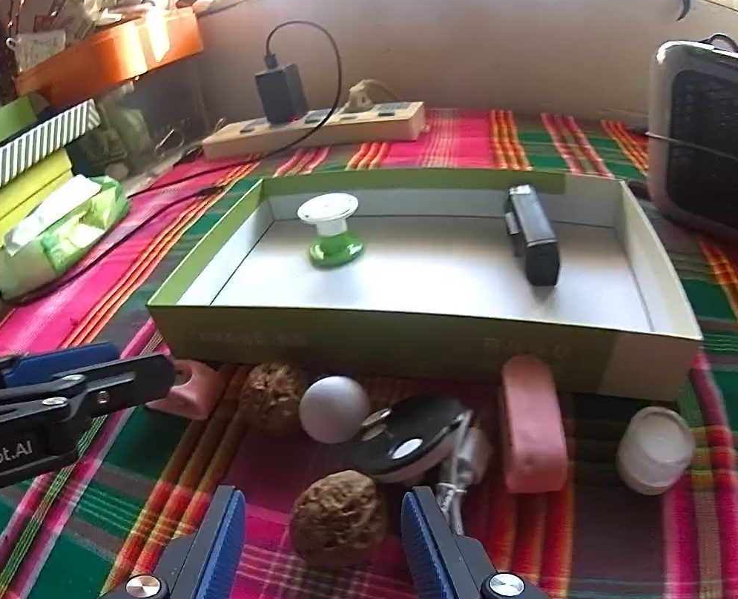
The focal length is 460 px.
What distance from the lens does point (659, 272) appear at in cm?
18.5

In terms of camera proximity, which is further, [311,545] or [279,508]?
[279,508]

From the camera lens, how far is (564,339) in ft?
0.506

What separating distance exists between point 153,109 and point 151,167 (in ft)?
0.290

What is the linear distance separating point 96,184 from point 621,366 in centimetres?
46.1

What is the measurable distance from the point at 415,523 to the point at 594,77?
0.586m

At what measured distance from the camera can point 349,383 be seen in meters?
0.161

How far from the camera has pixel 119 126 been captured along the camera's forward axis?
1.711 feet

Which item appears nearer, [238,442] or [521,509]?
[521,509]

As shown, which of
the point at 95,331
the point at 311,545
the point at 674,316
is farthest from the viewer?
the point at 95,331

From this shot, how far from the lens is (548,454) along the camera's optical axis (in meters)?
0.128

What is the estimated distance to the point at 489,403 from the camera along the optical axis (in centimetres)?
17.2

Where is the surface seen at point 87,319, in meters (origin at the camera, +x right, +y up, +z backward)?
(-0.191, -0.007, -0.271)

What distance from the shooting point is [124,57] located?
0.453 m

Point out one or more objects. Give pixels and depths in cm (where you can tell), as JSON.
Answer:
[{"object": "power strip", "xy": [372, 127], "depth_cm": 44.7}, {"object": "shallow green box", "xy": [397, 339], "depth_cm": 17.5}, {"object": "heater", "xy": [724, 147]}]

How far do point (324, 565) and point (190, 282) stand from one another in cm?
16.7

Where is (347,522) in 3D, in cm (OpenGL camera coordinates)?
(-0.5, -6.1, -11.6)

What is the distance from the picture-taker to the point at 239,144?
49.3 cm
